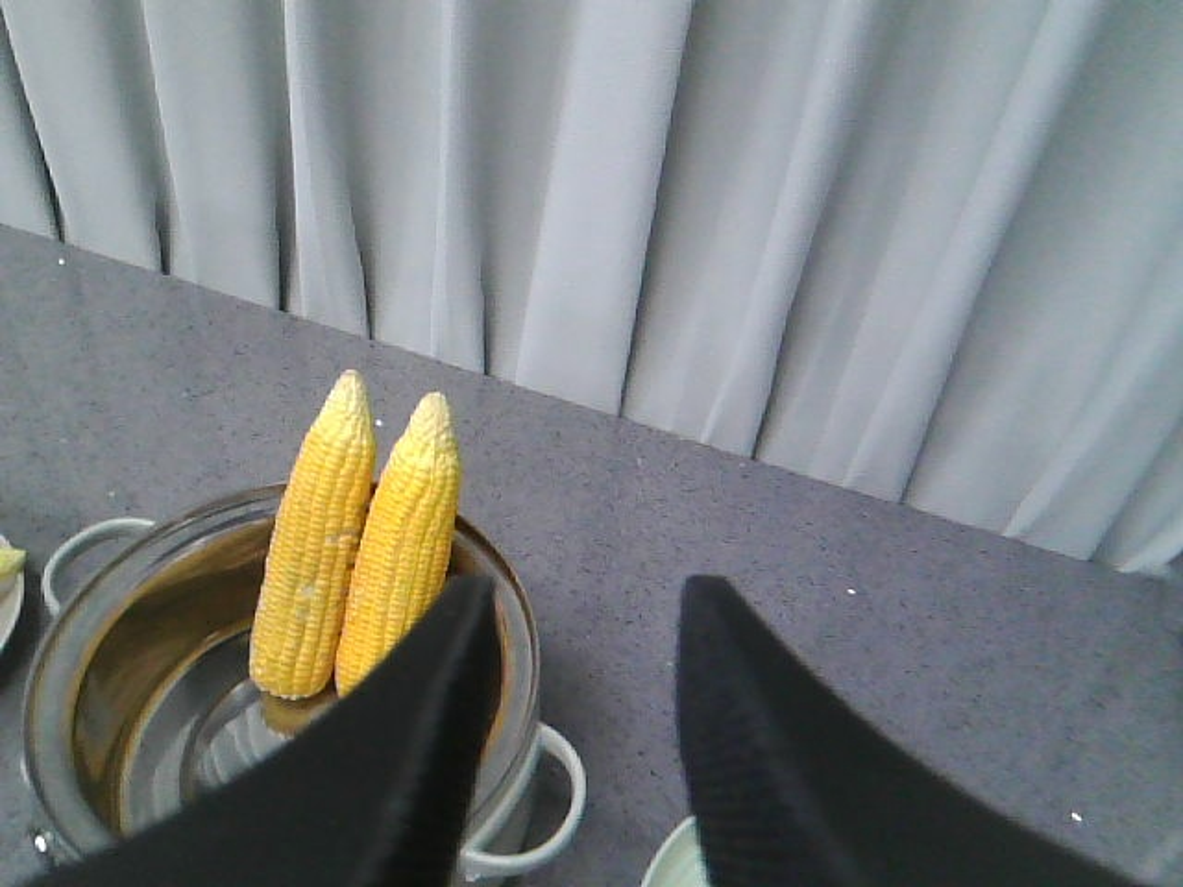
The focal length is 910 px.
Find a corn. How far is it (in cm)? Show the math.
Pixel: (322, 507)
Edge pixels: (282, 695), (351, 371)
Apparent size = √((351 - 282)² + (695 - 371)²) = 331 px
True size ≈ 17.9 cm
Distance from the camera = focal length · true size / apparent size = 910 · 17.9 / 331 = 49.2 cm
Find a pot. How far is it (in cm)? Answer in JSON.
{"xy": [145, 712], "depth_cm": 47.9}
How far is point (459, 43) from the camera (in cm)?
63.1
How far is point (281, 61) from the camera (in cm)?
73.1
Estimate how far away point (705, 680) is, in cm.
9.5
